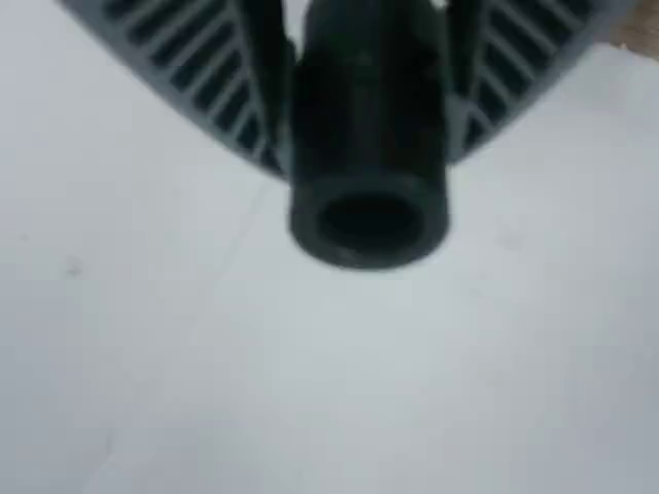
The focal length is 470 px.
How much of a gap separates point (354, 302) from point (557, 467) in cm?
15.3

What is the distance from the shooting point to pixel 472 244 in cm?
22.9

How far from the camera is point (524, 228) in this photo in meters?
0.229

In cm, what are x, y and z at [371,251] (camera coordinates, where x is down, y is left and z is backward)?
(0.2, -1.0, -9.3)

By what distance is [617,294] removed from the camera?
23.9 centimetres

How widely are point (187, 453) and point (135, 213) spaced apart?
12.9cm

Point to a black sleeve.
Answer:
(368, 176)

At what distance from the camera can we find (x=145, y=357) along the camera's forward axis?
0.234 m

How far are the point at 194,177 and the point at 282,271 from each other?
0.060 m

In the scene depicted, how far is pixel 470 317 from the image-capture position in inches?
9.37

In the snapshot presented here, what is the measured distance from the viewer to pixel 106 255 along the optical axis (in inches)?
8.69

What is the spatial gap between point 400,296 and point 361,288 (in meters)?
0.020

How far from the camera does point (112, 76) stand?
0.665 feet

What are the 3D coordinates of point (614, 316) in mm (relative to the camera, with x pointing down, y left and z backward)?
(40, -150, -242)

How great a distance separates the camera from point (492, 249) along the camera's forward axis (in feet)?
0.756
